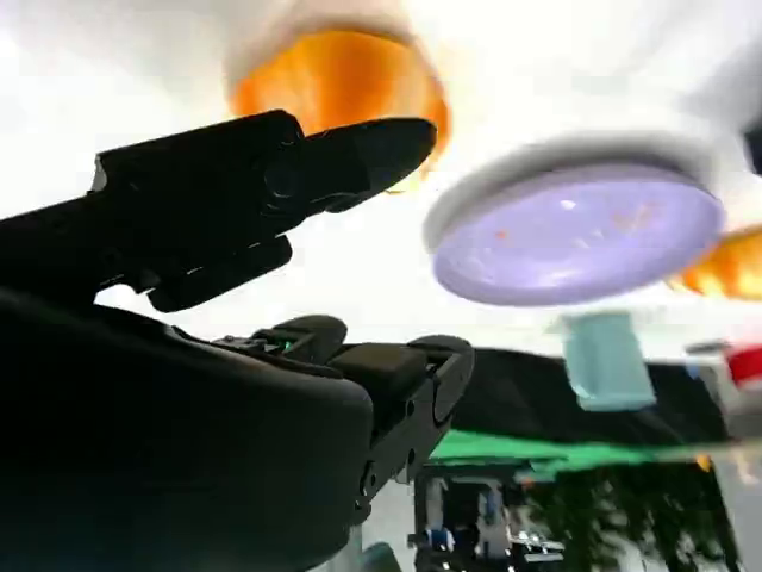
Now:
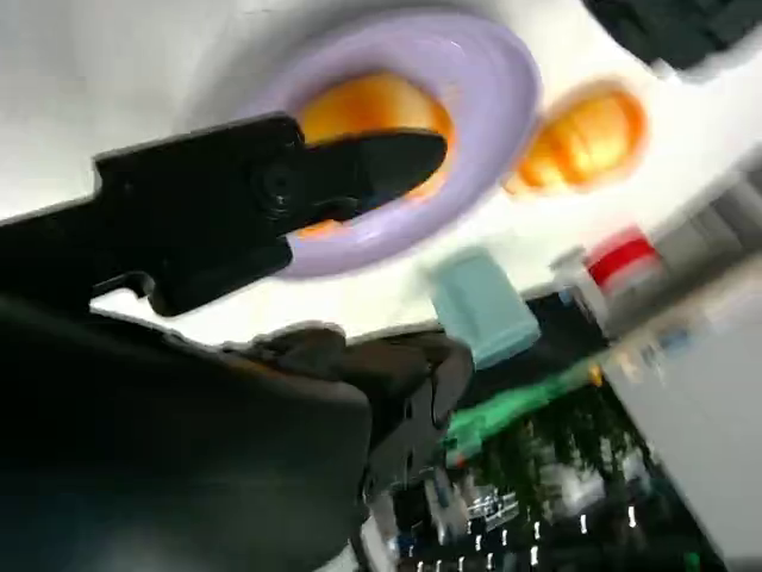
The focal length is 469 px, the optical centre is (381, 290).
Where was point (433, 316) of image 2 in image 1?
[558, 352]
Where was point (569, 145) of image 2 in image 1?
[738, 264]
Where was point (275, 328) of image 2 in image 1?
[431, 320]
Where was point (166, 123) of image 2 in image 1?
[441, 185]
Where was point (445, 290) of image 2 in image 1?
[579, 340]
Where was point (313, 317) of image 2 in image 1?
[462, 321]
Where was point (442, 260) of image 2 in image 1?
[586, 313]
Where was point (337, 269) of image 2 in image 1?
[503, 299]
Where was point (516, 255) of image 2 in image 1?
[656, 329]
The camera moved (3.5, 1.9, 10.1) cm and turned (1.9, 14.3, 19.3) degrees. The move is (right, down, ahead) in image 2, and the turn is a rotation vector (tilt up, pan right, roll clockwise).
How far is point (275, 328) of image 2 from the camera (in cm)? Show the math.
In image 1: (431, 320)
Lens distortion: small
Without the rotation = (431, 320) rotated by (-1.9, -14.3, -19.3) degrees = (325, 337)
Parallax in x = 325 − 275 = 50 px
Pixels from centre = 325 − 381 = -56 px
Depth = (focal length × move right − pixels from centre × move ahead) ÷ parallax = (469 × 3.5 − (-56) × 10.1) ÷ 50 = (1641.5 − (-565.6)) ÷ 50 = 2207.1 ÷ 50 = 44.1 cm
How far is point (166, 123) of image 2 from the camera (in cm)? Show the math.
In image 1: (441, 185)
Lens distortion: small
Without the rotation = (441, 185) rotated by (-1.9, -14.3, -19.3) degrees = (290, 206)
Parallax in x = 290 − 166 = 124 px
Pixels from centre = 290 − 381 = -91 px
Depth = (focal length × move right − pixels from centre × move ahead) ÷ parallax = (469 × 3.5 − (-91) × 10.1) ÷ 124 = (1641.5 − (-919.1)) ÷ 124 = 2560.6 ÷ 124 = 20.6 cm
